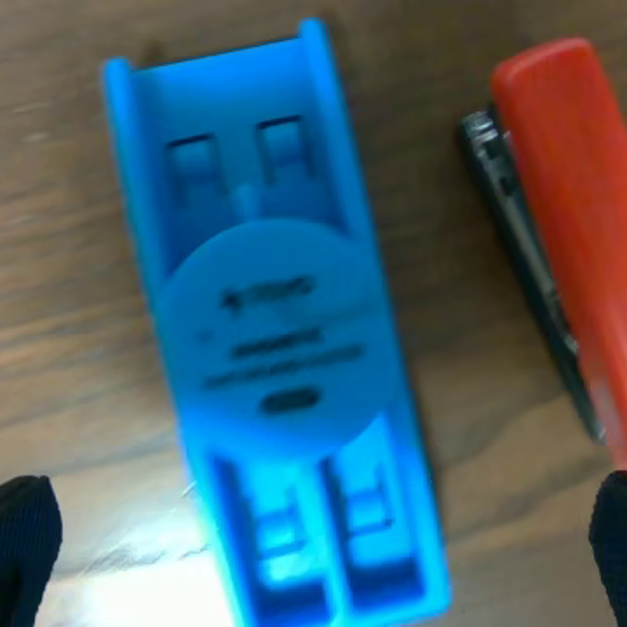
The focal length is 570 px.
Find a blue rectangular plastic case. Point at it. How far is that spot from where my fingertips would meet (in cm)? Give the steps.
Where the fingertips would meet: pixel (319, 518), depth ≈ 9.5 cm
Blue rectangular plastic case: pixel (274, 349), depth ≈ 12.2 cm
Forward = object depth − fingertip depth = 12.2 − 9.5 = 2.7 cm
Right of the fingertips ≈ -1.0 cm
Down from the fingertips ≈ -2.7 cm
Total distance = √(forward² + right² + down²) = √(2.7² + (-1.0)² + (-2.7)²) = 3.9 cm
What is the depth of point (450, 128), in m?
0.15
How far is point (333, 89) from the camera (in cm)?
12.8
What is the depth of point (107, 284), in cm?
14.8
